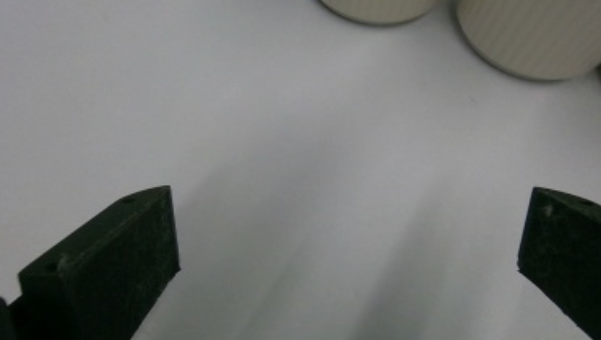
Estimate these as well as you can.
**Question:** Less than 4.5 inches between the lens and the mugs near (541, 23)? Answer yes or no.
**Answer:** no

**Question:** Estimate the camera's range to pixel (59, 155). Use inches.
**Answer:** about 6.3 inches

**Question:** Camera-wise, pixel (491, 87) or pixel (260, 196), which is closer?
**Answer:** pixel (260, 196)

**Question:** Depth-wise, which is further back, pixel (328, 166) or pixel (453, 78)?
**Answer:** pixel (453, 78)

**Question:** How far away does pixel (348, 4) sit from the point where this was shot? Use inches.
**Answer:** about 7.5 inches

